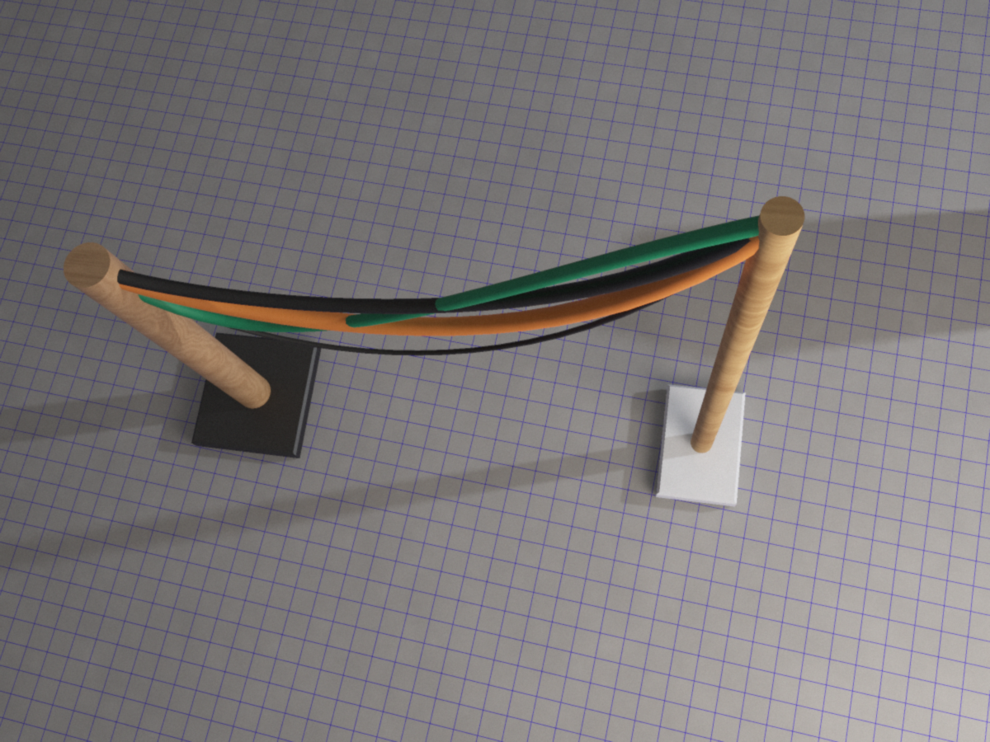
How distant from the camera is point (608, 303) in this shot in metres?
0.505

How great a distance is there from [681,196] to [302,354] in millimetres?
341

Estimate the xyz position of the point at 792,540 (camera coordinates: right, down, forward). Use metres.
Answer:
(0.223, 0.127, 0.768)

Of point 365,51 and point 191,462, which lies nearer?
point 191,462

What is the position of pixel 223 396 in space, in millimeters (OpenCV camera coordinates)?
(-223, 21, 838)

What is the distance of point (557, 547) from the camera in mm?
787

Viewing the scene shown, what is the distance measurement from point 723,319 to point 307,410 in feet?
1.132

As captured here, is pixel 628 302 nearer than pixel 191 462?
Yes

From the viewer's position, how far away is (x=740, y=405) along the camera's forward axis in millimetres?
786

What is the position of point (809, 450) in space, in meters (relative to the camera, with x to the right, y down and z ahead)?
(0.241, 0.061, 0.785)

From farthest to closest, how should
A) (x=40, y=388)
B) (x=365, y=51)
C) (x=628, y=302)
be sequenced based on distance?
(x=365, y=51)
(x=40, y=388)
(x=628, y=302)

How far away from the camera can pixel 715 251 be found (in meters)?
0.426

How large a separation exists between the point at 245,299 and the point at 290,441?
25.4 cm

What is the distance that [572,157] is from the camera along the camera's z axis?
2.881 feet

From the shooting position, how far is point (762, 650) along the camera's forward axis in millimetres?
749

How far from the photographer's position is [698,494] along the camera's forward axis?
771mm

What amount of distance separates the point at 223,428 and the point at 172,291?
261 millimetres

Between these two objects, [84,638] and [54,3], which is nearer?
[84,638]

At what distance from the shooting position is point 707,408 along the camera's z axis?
657 mm

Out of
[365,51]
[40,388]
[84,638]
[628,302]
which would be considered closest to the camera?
[628,302]

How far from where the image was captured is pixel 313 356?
839mm

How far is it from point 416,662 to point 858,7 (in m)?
0.663

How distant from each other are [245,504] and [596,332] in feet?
1.036
